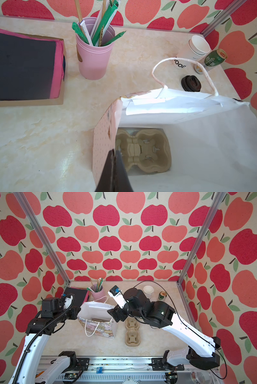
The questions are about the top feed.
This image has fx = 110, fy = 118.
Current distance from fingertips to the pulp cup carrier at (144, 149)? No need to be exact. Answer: ~266 mm
